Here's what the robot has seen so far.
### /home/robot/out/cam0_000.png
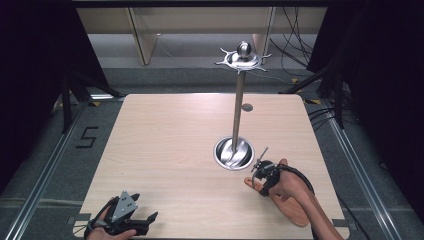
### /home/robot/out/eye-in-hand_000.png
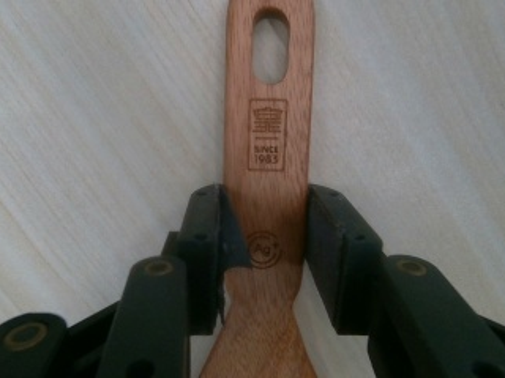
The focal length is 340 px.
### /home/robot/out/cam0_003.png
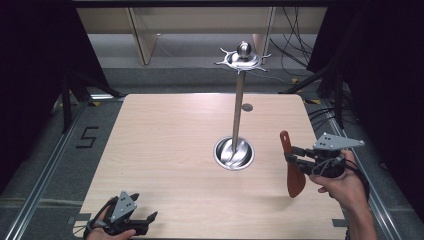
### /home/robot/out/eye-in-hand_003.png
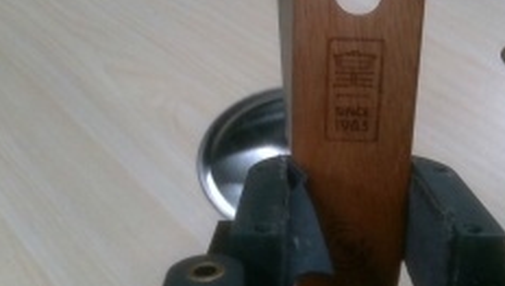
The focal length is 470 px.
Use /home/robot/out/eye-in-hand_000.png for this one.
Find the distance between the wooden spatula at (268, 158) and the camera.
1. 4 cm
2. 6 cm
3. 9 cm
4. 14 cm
3. 9 cm
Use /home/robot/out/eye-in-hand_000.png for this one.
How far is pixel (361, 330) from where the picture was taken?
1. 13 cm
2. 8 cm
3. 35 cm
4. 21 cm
2. 8 cm
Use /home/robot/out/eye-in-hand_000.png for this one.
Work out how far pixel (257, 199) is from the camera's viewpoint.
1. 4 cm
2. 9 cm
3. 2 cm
2. 9 cm
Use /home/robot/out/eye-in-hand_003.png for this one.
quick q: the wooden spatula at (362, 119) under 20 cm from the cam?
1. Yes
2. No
1. Yes
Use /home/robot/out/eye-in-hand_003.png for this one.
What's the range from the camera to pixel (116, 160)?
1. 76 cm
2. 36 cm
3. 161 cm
2. 36 cm
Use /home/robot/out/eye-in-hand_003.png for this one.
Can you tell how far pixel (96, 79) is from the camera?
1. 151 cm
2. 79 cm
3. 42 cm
3. 42 cm
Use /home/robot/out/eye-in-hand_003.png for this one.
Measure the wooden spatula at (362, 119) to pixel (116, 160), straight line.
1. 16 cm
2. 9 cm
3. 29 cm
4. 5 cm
3. 29 cm
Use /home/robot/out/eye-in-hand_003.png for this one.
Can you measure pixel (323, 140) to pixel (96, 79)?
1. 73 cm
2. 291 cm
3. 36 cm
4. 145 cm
3. 36 cm
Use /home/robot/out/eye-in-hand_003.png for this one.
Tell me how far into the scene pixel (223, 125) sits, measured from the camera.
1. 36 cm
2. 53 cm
1. 36 cm
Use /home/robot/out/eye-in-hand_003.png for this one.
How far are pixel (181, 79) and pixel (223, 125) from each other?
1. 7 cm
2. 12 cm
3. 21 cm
1. 7 cm
